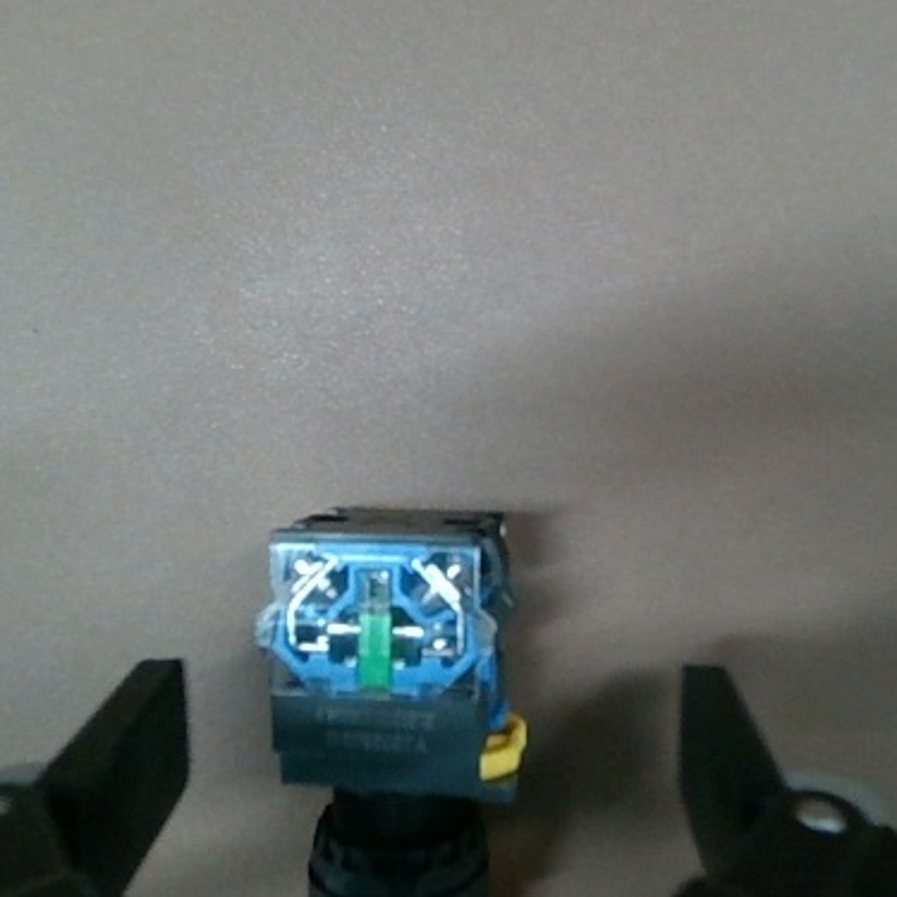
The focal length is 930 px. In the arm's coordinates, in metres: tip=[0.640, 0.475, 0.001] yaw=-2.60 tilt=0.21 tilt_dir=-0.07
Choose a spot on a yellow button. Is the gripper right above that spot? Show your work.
Yellow button: pixel (503, 749)
Spot straight below the gripper: (442, 692)
Error right in the picture ≈ 0.014 m
Error up in the picture ≈ -0.002 m
Picture right, in the arm's axes = (cos(yaw), sin(yaw)) = (cos(-2.60), sin(-2.60)) = (-0.857, -0.516)
Picture up, in the arm's axes = (-sin(yaw), cos(yaw)) = (0.516, -0.857)
Move = error right · picture right + error up · picture up = 0.014 · (-0.857, -0.516) + (-0.002) · (0.516, -0.857) = (-0.013, -0.006) m
New position = tip + move = (0.640, 0.475) + (-0.013, -0.006) = (0.627, 0.469) m
Distance to move = √((-0.013)² + (-0.006)²) = 0.014 m
Lined up (within 0.02 m)? 0.014 < 0.02, so yes
